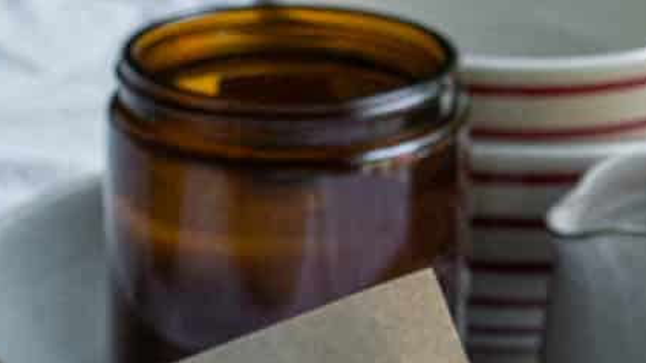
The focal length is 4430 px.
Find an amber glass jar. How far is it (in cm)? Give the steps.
Position in the image: (274, 172)
Edges: (110, 270), (455, 66)
Size in the image = sqrt((455 - 110)**2 + (270 - 66)**2) = 401 px
Physical size ~ 8.3 cm
Distance from the camera = focal length * physical size / size in the image = 4430 * 8.3 / 401 = 91.7 cm
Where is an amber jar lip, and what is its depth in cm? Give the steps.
Position in the image: (302, 26)
Edges: (118, 62), (455, 77)
Size in the image = sqrt((455 - 118)**2 + (77 - 62)**2) = 337 px
Physical size ~ 7.0 cm
Distance from the camera = focal length * physical size / size in the image = 4430 * 7.0 / 337 = 92.0 cm
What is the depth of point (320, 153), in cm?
89.8
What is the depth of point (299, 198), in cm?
90.1
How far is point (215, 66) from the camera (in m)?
0.938
